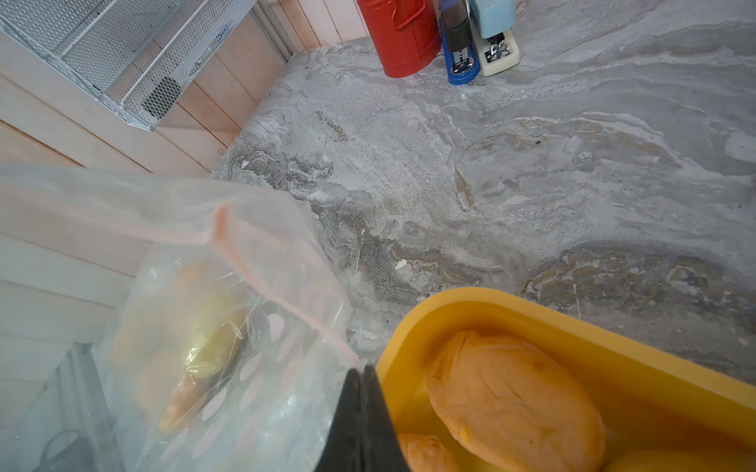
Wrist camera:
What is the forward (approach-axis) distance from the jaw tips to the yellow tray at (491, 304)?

53 mm

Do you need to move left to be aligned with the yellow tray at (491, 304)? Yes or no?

No

